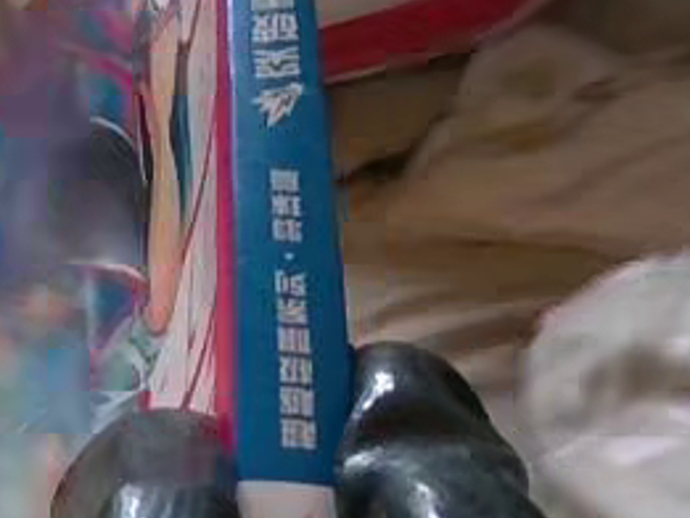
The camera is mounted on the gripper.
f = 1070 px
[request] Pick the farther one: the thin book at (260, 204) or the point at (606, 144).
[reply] That would be the point at (606, 144).
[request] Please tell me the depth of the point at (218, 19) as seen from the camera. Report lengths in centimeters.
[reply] I'd say 12 centimeters.
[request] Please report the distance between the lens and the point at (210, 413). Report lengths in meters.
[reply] Roughly 0.08 meters.
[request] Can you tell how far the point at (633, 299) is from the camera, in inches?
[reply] About 22 inches from the camera.
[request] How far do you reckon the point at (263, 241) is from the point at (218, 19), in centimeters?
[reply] Just about 3 centimeters.
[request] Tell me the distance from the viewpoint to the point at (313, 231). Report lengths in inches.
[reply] Roughly 4 inches.
